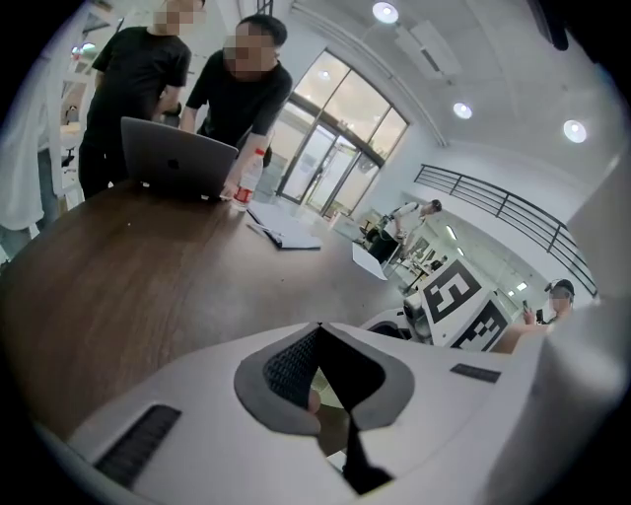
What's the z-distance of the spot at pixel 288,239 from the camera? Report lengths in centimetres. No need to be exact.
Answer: 49 centimetres
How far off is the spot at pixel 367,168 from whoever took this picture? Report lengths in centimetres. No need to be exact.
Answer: 433 centimetres
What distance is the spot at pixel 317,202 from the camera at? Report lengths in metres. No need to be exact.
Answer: 4.60 metres
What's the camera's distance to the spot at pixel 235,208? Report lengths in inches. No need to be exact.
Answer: 20 inches
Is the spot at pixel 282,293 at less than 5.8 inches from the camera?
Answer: No
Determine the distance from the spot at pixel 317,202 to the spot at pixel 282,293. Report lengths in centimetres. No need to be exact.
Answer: 457 centimetres
